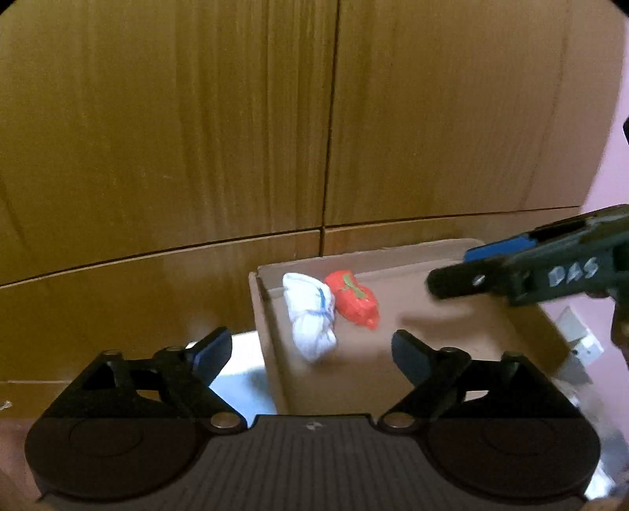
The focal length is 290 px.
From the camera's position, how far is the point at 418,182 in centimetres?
29.3

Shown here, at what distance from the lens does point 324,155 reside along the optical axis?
24.7 cm

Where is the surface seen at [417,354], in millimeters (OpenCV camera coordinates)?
(43, 36, 115)

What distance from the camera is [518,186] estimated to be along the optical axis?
334 mm

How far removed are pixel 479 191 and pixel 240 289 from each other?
1.024 feet

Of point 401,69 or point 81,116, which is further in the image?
point 401,69

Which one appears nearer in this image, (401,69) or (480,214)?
(401,69)

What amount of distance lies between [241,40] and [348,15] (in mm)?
82

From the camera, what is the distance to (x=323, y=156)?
24.8cm

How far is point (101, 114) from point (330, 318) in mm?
259

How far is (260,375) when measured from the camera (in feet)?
0.815

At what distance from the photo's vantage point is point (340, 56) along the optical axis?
0.188 metres

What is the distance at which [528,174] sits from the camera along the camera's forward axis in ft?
1.058

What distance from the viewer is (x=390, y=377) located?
0.813 ft

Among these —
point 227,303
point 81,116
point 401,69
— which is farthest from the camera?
point 227,303

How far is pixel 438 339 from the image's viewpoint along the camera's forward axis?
279mm

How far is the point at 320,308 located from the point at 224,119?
0.175 metres

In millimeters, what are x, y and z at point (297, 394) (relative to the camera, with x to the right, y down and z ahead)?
(-14, 106, 233)

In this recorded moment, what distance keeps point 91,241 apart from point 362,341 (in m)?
0.285

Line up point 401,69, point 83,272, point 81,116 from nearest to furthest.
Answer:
point 81,116 < point 401,69 < point 83,272

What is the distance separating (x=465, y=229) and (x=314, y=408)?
297 millimetres

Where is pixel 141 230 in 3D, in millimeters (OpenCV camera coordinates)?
(-162, -34, 244)

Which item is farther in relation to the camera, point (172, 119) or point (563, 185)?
point (563, 185)
